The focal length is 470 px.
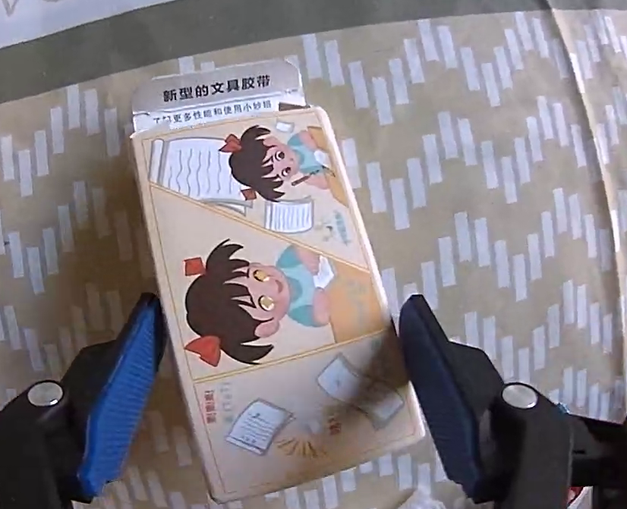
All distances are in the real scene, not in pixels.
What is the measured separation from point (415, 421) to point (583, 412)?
10.1cm

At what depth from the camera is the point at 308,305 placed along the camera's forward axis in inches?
4.48

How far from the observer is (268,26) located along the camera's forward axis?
5.55 inches

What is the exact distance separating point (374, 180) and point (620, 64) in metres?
0.122

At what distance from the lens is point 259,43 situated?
0.464 feet

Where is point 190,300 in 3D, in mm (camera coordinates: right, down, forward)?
(-29, 11, 110)

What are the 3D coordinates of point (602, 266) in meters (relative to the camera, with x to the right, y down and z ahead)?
(0.113, 0.008, 0.158)

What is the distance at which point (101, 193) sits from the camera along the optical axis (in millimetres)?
141

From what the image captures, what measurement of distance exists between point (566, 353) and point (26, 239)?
0.201 meters

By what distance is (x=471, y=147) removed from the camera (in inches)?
5.89

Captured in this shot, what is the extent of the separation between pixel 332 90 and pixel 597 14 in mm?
123

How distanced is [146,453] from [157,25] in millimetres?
150

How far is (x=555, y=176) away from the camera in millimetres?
153

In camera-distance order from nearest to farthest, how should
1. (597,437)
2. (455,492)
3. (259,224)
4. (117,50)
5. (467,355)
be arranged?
(597,437) < (467,355) < (259,224) < (117,50) < (455,492)

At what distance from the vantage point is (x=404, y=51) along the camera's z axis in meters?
0.145

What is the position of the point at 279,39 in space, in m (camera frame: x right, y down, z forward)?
(-0.011, -0.070, 0.142)

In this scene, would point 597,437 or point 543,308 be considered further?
point 543,308

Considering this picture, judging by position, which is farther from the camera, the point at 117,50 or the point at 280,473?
the point at 117,50

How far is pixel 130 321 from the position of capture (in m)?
0.105

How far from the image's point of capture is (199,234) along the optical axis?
11.4 centimetres

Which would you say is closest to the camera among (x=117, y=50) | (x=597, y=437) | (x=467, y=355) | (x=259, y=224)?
(x=597, y=437)

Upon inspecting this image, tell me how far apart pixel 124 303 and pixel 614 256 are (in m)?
0.182

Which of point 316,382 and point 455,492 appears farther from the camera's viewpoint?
point 455,492
